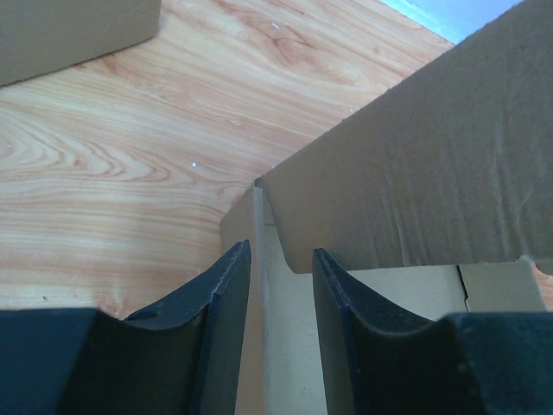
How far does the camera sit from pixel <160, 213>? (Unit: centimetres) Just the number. 22.5
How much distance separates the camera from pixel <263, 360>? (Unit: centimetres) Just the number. 15.1
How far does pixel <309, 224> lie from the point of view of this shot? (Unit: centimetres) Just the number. 15.8
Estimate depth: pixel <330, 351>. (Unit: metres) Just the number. 0.093
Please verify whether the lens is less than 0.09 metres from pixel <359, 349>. Yes
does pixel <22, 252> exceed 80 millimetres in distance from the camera Yes
